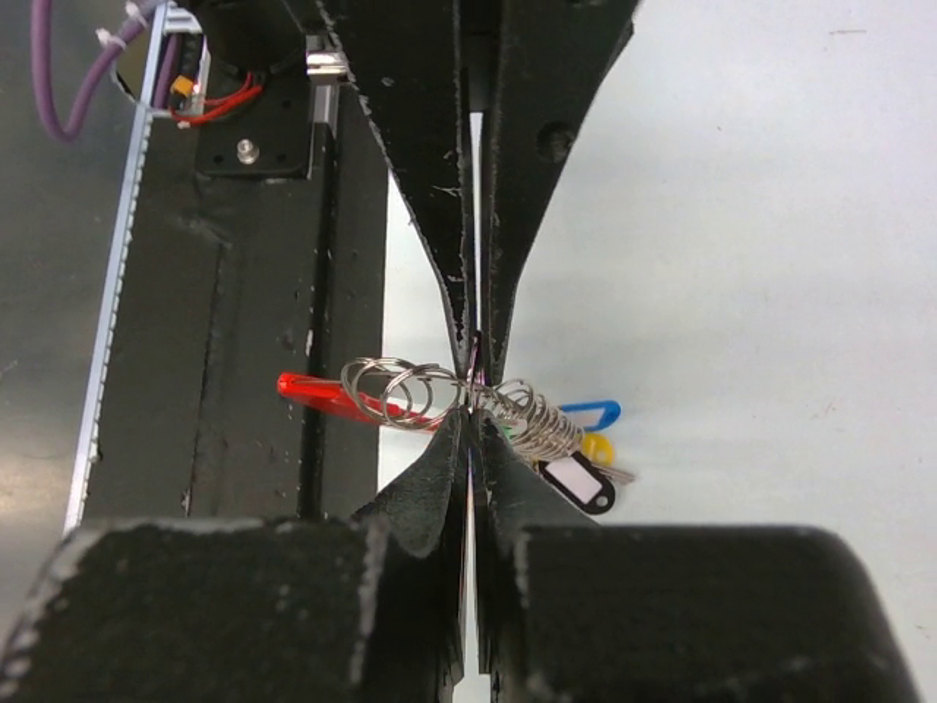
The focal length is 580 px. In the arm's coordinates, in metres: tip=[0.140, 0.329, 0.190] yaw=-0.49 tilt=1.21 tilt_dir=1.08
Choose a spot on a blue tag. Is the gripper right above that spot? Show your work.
Blue tag: pixel (603, 410)
Where the gripper would land: (473, 485)
Offset right in the image ~ 0.073 m
Offset up in the image ~ 0.041 m
Image right, in the arm's axes = (cos(yaw), sin(yaw)) = (cos(-0.49), sin(-0.49)) = (0.882, -0.471)
Image up, in the arm's axes = (-sin(yaw), cos(yaw)) = (0.471, 0.882)
Move = offset right * image right + offset up * image up = 0.073 * (0.882, -0.471) + 0.041 * (0.471, 0.882) = (0.084, 0.002) m
New position = tip + move = (0.140, 0.329) + (0.084, 0.002) = (0.224, 0.331) m
Length of the move = sqrt(0.084**2 + 0.002**2) = 0.084 m
Lined up (within 0.02 m)? 0.084 >= 0.02, so no
